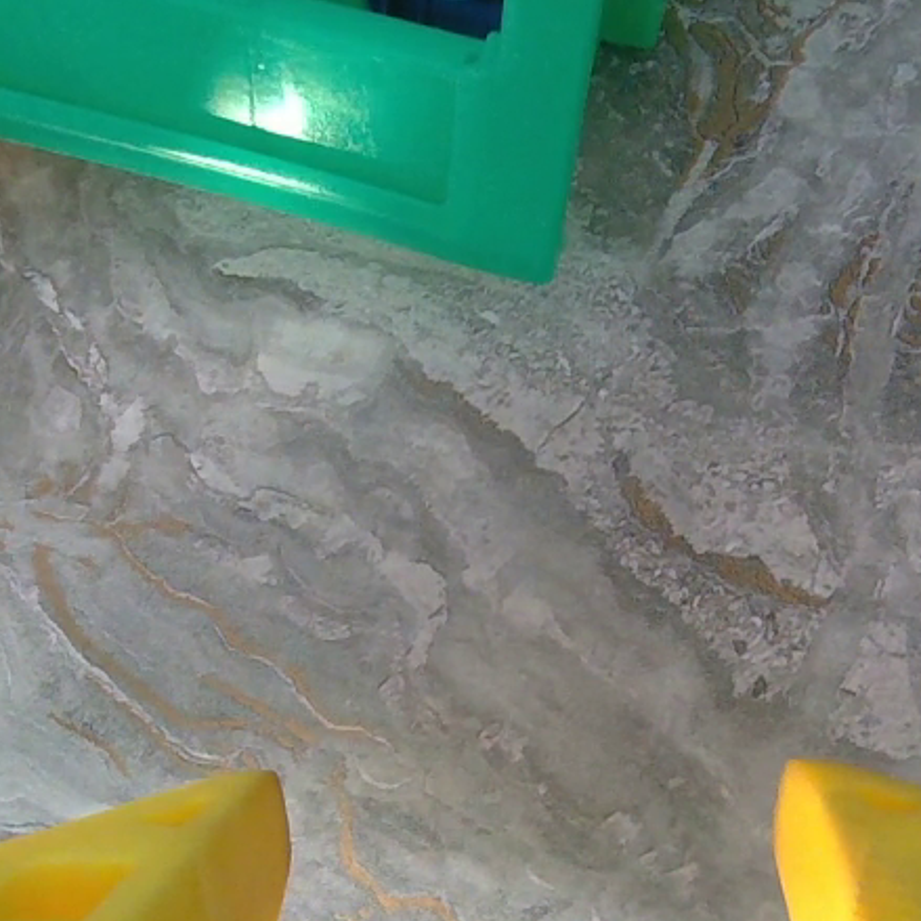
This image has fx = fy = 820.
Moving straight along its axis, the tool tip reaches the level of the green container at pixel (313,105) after 2.0 in.
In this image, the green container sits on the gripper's left.
